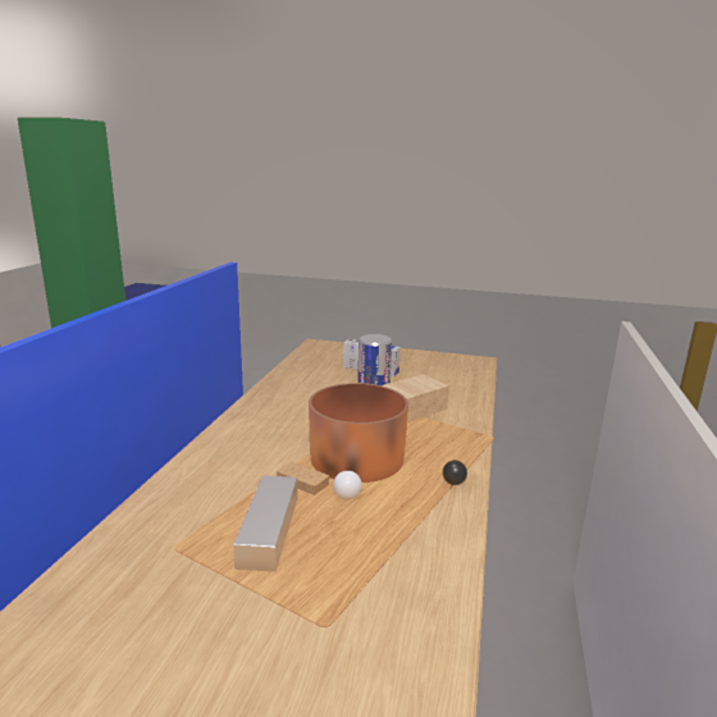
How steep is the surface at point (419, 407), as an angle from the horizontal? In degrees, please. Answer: around 90 degrees
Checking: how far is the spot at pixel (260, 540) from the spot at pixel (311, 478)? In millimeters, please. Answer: around 190 mm
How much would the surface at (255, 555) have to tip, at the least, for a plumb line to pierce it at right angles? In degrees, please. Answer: around 90 degrees
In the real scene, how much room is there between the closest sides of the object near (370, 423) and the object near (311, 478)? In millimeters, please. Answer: around 16 mm
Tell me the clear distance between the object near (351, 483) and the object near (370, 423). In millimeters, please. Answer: around 20 mm
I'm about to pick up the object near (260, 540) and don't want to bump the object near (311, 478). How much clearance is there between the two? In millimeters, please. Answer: around 22 mm
